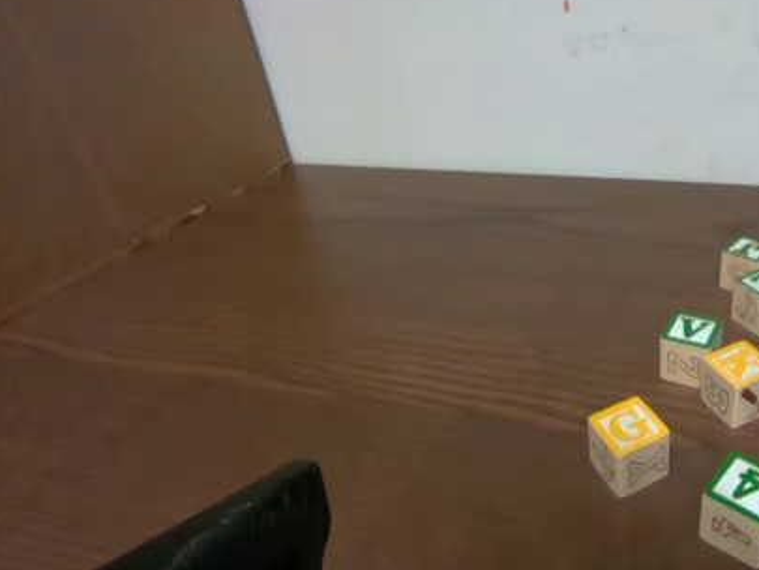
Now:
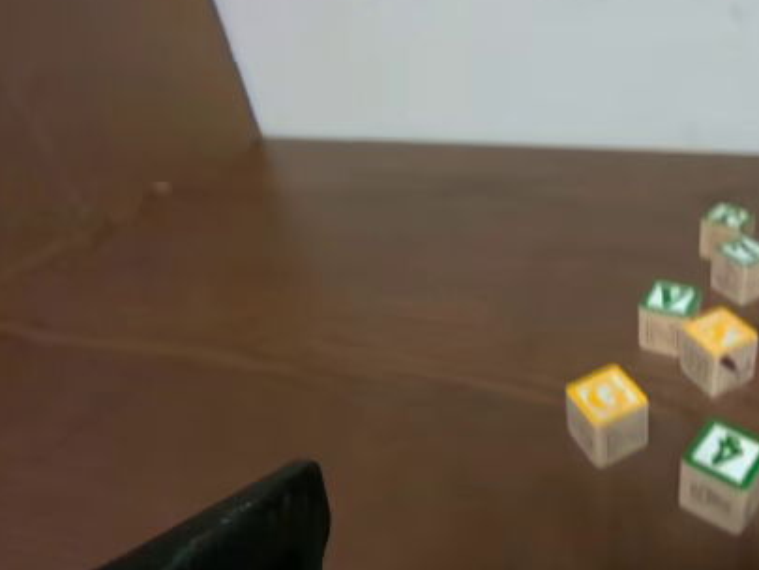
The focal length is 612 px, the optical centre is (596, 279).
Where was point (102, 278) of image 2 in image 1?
[138, 299]
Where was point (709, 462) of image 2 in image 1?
[730, 495]
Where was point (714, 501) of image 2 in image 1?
[735, 534]
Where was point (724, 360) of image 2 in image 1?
[745, 393]
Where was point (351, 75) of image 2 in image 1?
[381, 105]
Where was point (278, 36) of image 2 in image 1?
[312, 67]
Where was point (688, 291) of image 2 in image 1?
[709, 322]
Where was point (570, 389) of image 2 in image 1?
[593, 419]
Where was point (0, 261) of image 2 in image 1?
[45, 281]
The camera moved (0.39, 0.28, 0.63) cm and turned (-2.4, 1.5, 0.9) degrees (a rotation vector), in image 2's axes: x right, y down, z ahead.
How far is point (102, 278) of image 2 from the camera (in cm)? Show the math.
In image 1: (138, 299)
Lens distortion: too large to triangulate
Estimated depth ≈ 45.7 cm
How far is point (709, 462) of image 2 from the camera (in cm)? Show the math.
In image 1: (730, 495)
Lens distortion: small
Corrected for the turn = (730, 495) rotated by (2.4, -1.5, -0.9) degrees = (715, 464)
Disparity in x = 715 - 709 = 6 px, too small to triangulate
Estimated depth ≈ 25.6 cm
